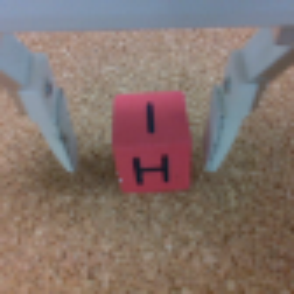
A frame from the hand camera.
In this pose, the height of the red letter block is 3.9 cm.
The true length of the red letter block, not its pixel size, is 4.7 cm.
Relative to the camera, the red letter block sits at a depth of 15.7 cm.
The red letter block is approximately 3.3 cm in width.
